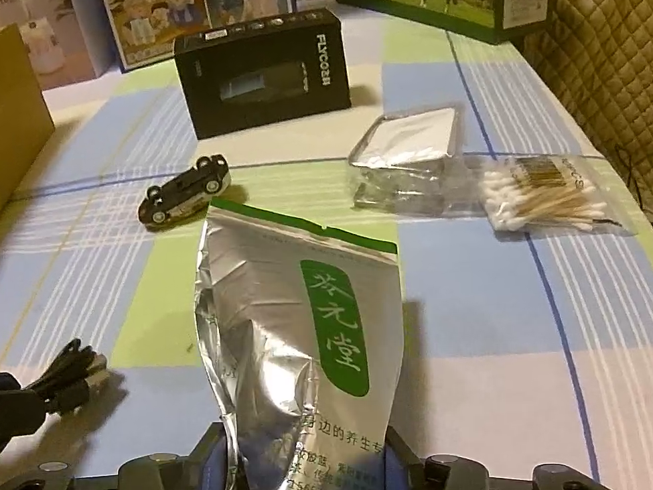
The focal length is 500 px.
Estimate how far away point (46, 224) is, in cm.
34.4
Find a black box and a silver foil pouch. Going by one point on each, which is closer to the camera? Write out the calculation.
Black box: at (274, 68), depth ≈ 35.2 cm
Silver foil pouch: at (297, 304), depth ≈ 14.1 cm
Compare the depths: 14.1 < 35.2
Answer: silver foil pouch
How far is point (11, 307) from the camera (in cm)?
28.7
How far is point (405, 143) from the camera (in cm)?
27.7
